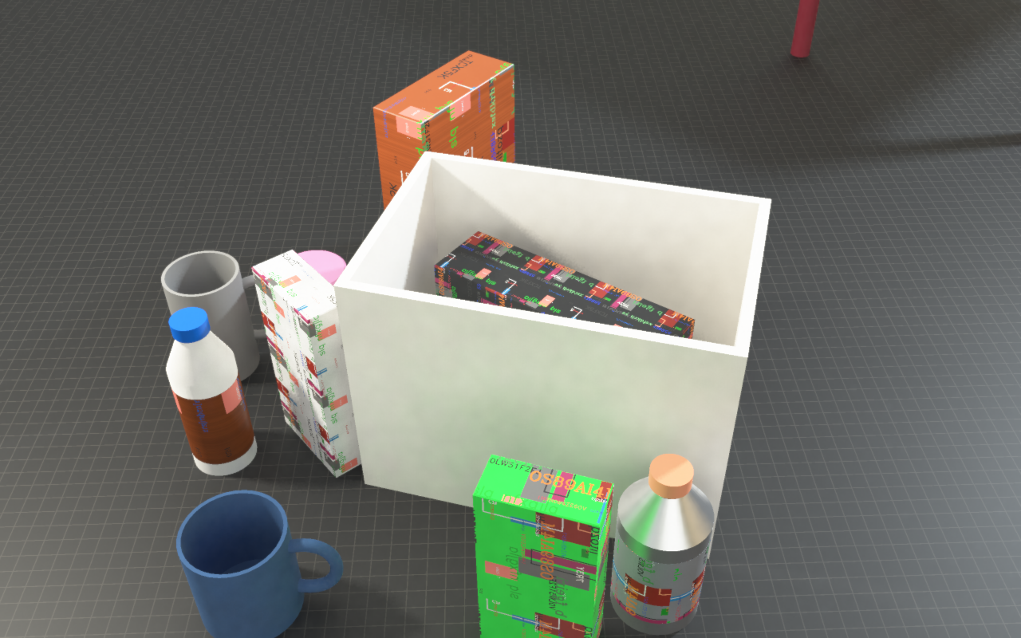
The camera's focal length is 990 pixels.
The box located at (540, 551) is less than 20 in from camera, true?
No.
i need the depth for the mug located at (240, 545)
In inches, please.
Around 31.1 in.
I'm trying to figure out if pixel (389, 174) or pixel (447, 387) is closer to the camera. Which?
Pixel (447, 387).
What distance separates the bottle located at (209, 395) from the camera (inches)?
Around 32.2 in.
